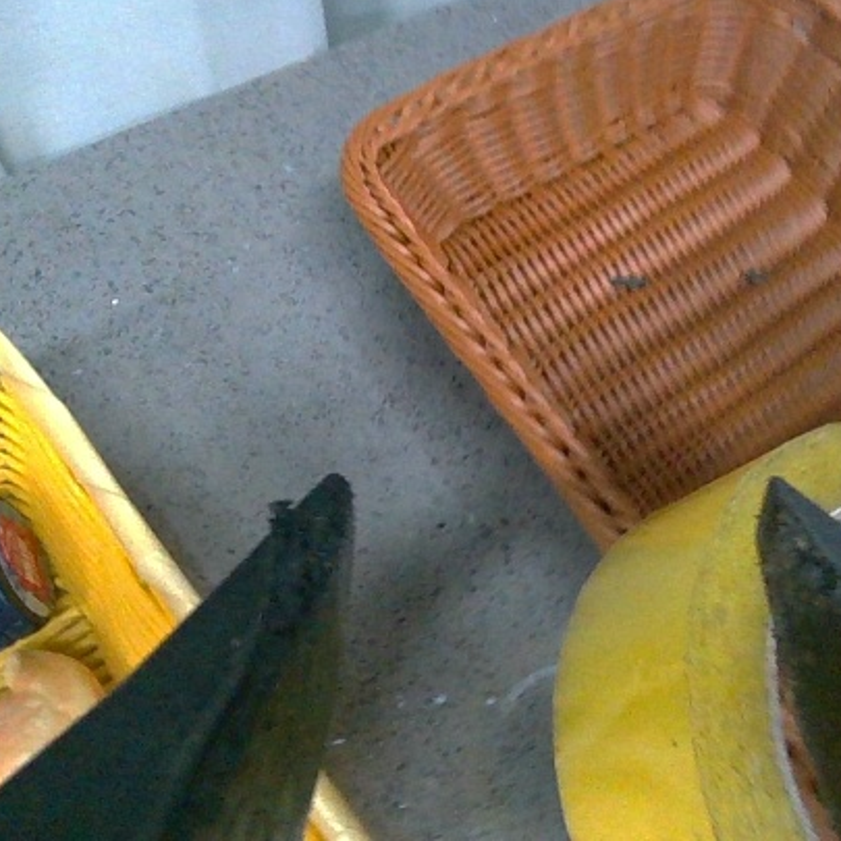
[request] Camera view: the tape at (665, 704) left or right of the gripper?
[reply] Right!
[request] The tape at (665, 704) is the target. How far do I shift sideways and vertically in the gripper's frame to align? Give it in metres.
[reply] The sideways and vertical offset from the gripper's axis to the tape at (665, 704) is 0.021 m right and 0.047 m down.
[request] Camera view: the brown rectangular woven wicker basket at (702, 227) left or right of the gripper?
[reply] Right!
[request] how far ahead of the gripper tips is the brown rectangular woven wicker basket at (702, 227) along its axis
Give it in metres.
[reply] Estimated 0.272 m.
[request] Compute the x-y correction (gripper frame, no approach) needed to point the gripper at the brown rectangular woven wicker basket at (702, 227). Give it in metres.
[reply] The gripper should go 0.095 m right and 0.069 m down.
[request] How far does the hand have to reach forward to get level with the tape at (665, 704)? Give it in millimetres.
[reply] Roughly 7 mm ahead of the tips.
